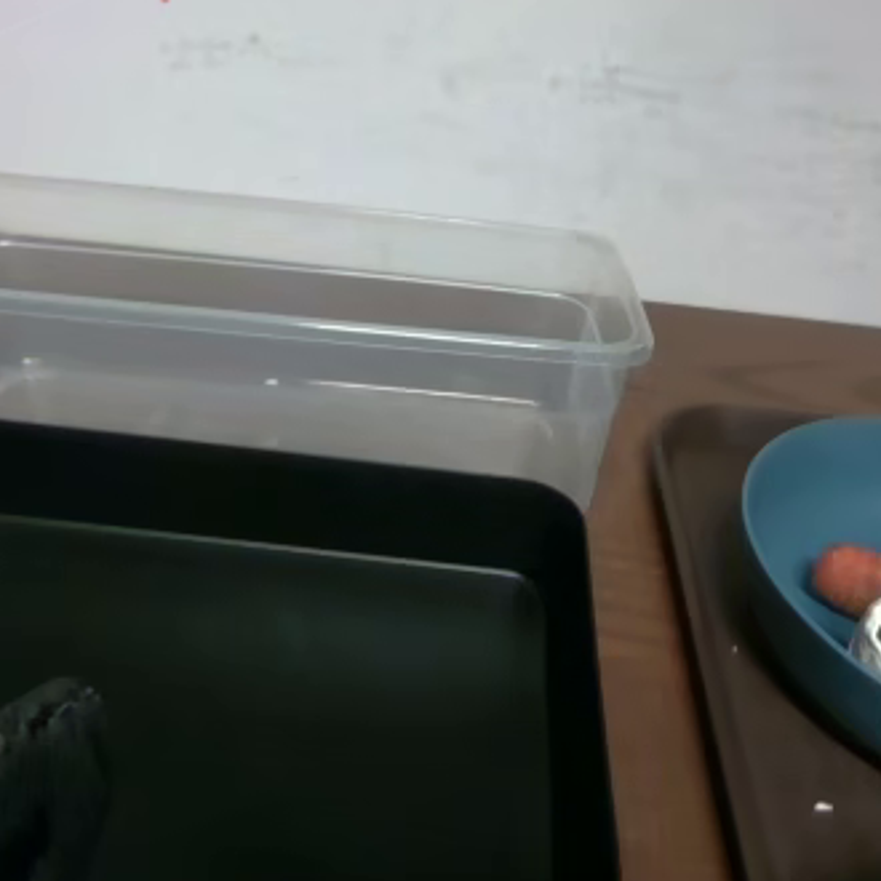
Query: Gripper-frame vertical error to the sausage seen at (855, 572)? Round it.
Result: 13cm down
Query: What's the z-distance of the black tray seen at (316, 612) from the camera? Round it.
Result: 32cm
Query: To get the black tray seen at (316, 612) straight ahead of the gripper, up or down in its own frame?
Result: down
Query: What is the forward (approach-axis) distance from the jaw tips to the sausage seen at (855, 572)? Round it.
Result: 21cm
